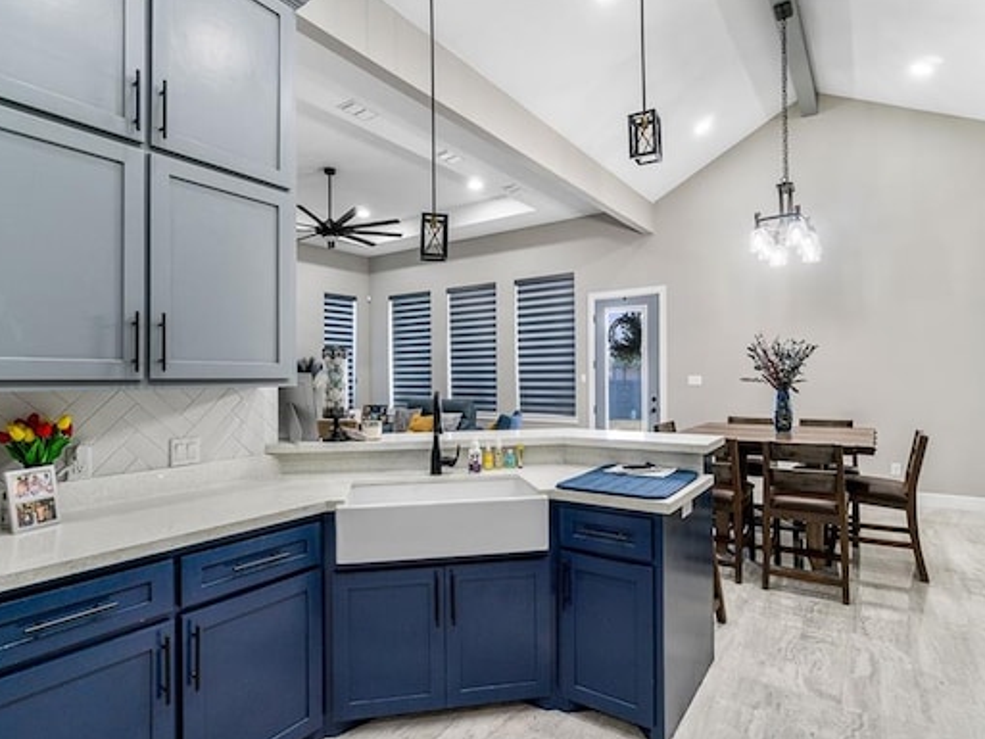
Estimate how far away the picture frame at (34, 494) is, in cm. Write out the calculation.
Edges: (32, 467), (32, 530)
Actual span: about 18.5 cm
Span in pixels = 530 - 467 = 63 px
Focal length: about 580 px
Distance = focal length * actual span / span in pixels = 580 * 18.5 / 63 = 170.3 cm
